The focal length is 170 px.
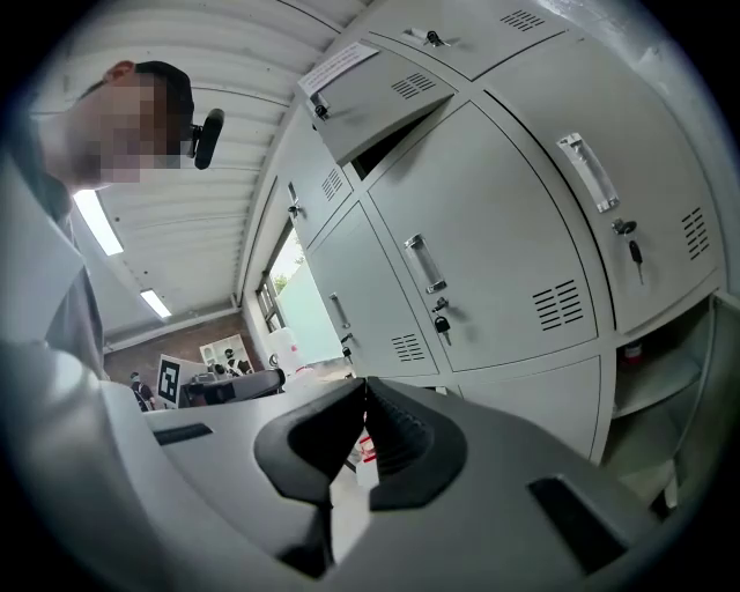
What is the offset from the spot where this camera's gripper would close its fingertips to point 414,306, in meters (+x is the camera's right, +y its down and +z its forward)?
(0.100, -0.024, 0.238)

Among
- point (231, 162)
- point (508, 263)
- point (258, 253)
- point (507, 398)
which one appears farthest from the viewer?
point (258, 253)

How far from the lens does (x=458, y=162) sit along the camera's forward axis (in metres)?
0.226

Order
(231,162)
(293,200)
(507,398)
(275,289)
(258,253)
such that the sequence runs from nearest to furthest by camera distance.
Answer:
(507,398) < (293,200) < (231,162) < (258,253) < (275,289)

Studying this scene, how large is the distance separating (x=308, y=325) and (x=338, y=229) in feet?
7.301

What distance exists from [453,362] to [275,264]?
123.14 inches

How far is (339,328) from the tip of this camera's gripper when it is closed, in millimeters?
439

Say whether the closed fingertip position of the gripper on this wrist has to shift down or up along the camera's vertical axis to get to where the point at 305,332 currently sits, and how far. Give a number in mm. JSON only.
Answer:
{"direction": "down", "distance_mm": 549}

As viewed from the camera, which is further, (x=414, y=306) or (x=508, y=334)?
(x=414, y=306)

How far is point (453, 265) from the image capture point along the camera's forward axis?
0.909 ft

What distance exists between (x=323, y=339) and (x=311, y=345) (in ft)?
1.321

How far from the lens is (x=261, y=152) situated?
1.290m

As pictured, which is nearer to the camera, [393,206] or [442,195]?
[442,195]

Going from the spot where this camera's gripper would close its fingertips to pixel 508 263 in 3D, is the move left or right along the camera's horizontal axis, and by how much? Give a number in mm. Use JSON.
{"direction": "right", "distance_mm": 217}

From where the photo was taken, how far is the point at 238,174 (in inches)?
53.76

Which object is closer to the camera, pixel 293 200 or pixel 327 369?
pixel 293 200

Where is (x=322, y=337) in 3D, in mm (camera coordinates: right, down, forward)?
(-617, 590, 2236)

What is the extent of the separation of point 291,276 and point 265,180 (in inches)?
52.40

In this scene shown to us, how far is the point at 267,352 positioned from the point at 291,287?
1848 mm

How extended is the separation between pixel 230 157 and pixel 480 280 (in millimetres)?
2161

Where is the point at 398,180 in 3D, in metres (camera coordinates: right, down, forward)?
(0.058, -0.216, 0.302)

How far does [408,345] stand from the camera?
374 millimetres

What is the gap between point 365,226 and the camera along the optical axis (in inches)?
14.87

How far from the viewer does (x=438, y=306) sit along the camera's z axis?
0.289 meters

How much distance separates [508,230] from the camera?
209 millimetres

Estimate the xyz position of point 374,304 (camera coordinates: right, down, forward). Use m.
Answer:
(0.013, 0.029, 0.415)

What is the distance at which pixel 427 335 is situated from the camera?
1.112ft
